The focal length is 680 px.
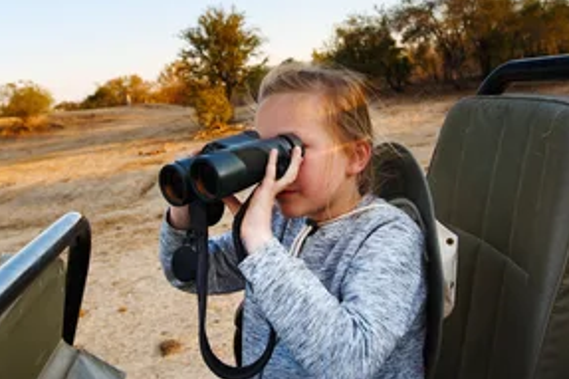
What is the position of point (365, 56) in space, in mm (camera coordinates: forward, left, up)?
(16509, -1975, 3246)

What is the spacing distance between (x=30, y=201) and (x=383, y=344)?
904 centimetres

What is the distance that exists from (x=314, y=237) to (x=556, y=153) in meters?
0.53

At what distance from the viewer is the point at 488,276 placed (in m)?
1.60

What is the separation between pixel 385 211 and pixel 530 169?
334mm

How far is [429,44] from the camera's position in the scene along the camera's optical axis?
16040 mm

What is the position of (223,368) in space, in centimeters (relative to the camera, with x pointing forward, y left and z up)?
(128, 11, -32)

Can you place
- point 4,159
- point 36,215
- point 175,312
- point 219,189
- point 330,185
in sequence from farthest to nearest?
point 4,159, point 36,215, point 175,312, point 330,185, point 219,189

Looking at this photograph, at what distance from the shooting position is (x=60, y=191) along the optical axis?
985cm

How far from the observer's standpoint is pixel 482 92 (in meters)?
2.07

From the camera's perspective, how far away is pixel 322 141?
1.44m

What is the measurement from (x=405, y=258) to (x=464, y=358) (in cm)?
46

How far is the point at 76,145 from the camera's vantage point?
1637cm

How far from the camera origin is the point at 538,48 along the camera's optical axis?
46.2 ft

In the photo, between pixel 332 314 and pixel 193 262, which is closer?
pixel 332 314

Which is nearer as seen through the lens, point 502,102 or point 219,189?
point 219,189

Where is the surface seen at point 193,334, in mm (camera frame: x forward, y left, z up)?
(4060, 534, -838)

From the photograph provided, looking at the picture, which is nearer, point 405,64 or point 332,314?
point 332,314

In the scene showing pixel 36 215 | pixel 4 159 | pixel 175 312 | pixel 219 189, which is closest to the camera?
pixel 219 189

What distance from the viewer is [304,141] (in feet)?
4.69

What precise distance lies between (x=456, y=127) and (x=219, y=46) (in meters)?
14.7

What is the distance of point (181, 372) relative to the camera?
11.8ft

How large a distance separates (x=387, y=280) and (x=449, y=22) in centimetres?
1511
